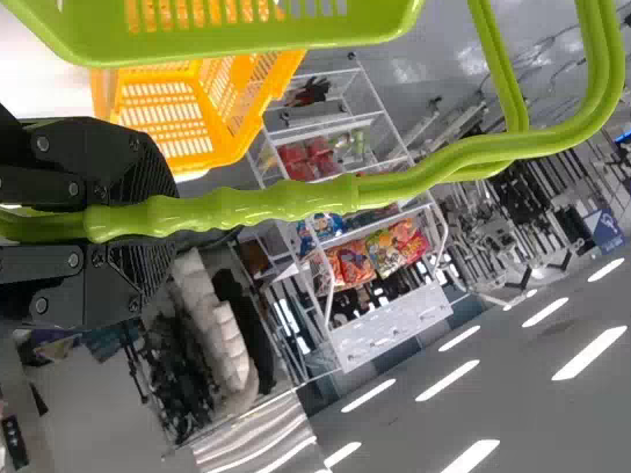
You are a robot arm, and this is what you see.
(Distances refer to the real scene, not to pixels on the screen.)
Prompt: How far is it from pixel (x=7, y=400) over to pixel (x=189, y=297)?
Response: 1.48 metres

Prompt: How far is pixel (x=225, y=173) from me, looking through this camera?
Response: 3.22 metres

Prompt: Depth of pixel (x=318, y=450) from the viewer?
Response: 4.16 metres

